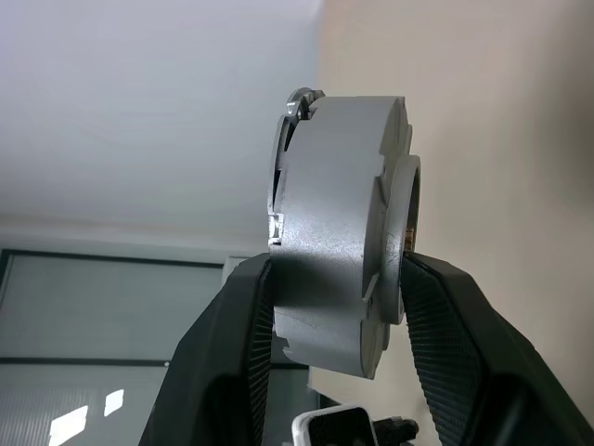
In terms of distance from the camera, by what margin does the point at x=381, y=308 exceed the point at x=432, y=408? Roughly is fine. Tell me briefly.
Roughly 21 mm.
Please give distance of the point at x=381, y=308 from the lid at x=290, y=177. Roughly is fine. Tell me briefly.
Roughly 42 mm in a straight line.
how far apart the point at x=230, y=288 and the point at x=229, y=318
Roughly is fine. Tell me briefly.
It's about 9 mm.
